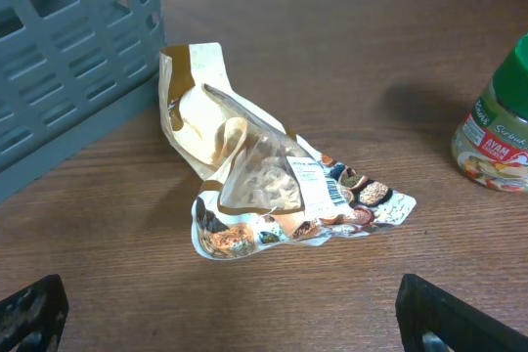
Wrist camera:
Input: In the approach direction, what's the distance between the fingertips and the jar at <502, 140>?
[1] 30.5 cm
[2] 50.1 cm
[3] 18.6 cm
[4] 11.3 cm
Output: 4
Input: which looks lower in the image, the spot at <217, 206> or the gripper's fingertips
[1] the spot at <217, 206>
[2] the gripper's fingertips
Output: 2
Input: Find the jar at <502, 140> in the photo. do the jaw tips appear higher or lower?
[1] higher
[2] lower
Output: 2
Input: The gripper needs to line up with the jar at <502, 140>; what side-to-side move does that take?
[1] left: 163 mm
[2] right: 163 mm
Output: 2
